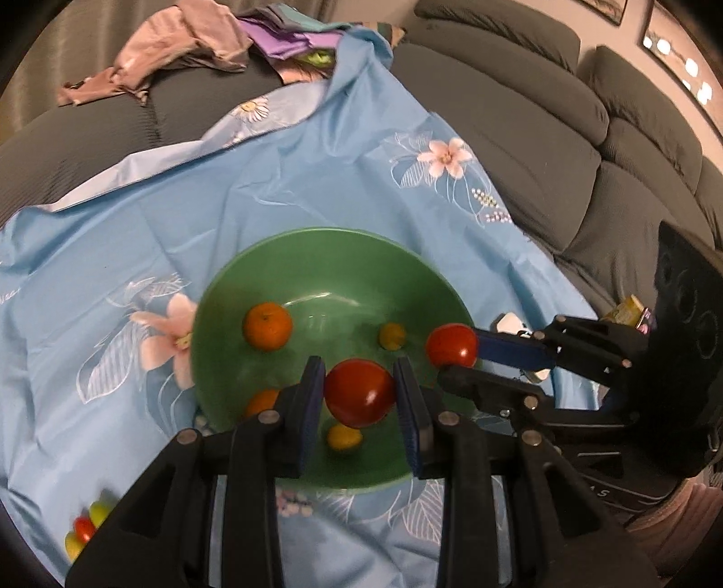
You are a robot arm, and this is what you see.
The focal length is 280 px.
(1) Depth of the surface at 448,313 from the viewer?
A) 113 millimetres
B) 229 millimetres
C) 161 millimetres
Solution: B
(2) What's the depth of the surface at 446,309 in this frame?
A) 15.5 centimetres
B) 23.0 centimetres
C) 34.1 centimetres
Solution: B
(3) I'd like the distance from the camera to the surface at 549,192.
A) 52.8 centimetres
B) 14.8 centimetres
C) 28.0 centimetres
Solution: A
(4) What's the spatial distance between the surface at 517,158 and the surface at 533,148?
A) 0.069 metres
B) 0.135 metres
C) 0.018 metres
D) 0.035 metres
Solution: A
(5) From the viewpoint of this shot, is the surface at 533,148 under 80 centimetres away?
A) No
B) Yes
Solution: B
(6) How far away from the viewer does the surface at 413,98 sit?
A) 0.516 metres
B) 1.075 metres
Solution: A
